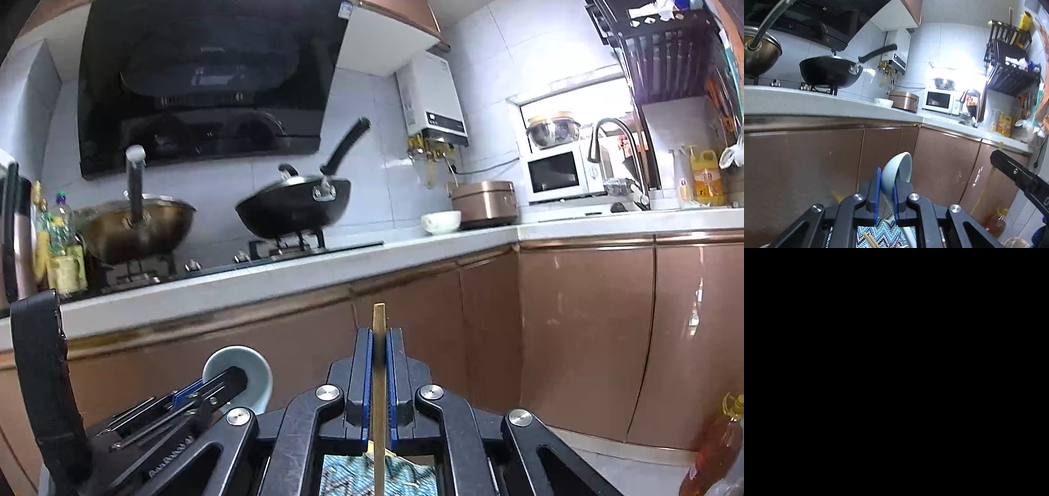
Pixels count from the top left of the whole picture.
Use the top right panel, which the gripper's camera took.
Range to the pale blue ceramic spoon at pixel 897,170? About 9.9 centimetres from the camera.
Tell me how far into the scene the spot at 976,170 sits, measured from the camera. It's 75.9 centimetres away.
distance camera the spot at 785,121 About 18.8 centimetres.
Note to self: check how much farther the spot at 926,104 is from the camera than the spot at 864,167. It's 102.5 centimetres farther away.
